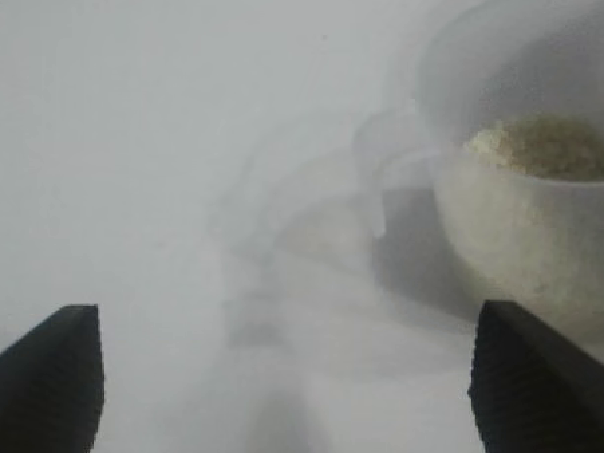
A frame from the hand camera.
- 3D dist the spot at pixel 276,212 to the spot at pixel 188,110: 8 cm
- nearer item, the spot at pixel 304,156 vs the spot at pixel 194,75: the spot at pixel 304,156
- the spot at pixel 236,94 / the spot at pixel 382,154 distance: 8 cm
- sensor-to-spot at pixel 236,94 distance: 30 cm
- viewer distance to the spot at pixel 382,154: 26 cm
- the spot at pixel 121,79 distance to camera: 33 cm
